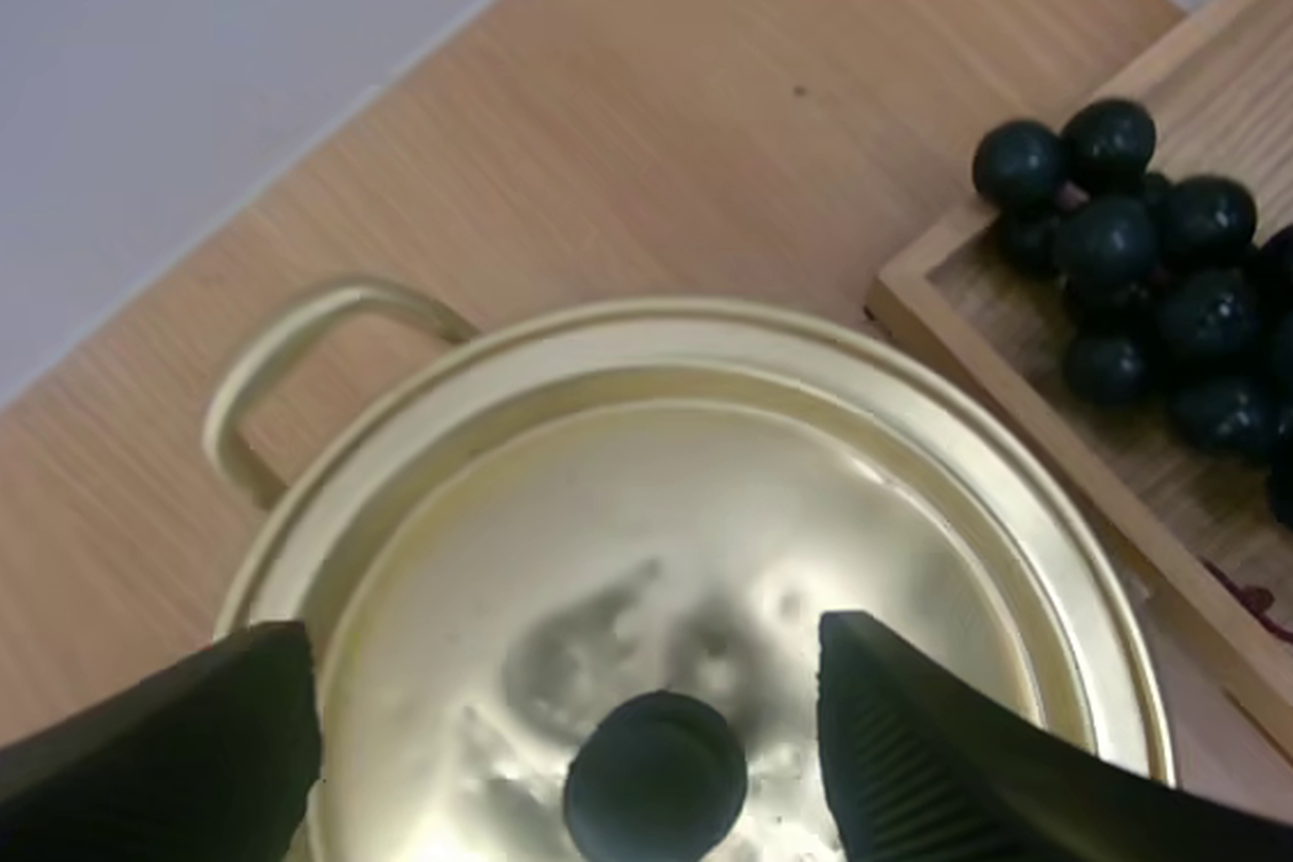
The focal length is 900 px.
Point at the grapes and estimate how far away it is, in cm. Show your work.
Position in the image: (1181, 312)
Opposite edges: (1190, 275), (1223, 358)
Size in the image = √((1223 - 1190)² + (358 - 275)²) = 89 px
Actual size ≈ 1.9 cm
Distance = focal length · actual size / size in the image = 900 · 1.9 / 89 = 19.2 cm
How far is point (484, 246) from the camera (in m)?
0.257
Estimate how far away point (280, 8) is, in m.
0.278
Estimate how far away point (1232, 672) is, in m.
0.204
